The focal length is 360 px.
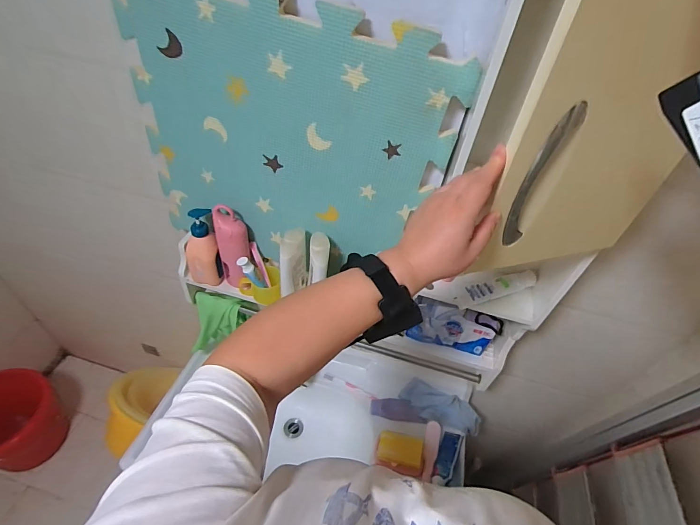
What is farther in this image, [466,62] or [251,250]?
[251,250]

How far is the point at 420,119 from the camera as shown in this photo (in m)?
0.546

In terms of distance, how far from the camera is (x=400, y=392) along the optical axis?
1.087m

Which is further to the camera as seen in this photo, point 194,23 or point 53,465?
point 53,465

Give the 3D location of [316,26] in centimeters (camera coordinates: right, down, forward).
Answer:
(-4.5, -31.6, 49.5)

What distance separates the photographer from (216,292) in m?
1.072

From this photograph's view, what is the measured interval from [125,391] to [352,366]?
88.3 cm

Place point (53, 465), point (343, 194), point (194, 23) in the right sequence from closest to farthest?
point (194, 23) → point (343, 194) → point (53, 465)

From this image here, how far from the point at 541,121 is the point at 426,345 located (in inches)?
24.35

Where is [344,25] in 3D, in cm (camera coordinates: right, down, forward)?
(-0.7, -31.1, 48.6)

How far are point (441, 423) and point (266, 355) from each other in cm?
88.9

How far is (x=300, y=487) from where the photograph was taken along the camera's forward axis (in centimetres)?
25.3

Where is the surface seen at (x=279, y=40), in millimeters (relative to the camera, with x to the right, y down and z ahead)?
(-100, -312, 521)

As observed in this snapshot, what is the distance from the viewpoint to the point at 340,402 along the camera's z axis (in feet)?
3.676

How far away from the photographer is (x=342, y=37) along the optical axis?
1.621 feet

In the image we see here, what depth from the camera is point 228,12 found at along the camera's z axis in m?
0.516

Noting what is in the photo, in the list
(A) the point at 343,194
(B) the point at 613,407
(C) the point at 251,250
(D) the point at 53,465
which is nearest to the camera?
(A) the point at 343,194

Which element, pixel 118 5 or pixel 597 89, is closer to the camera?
pixel 597 89

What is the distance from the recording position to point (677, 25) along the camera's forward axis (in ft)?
0.956

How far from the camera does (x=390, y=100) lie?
0.539 m

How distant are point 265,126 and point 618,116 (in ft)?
1.630

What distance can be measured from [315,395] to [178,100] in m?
0.866

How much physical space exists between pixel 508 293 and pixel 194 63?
0.677 m
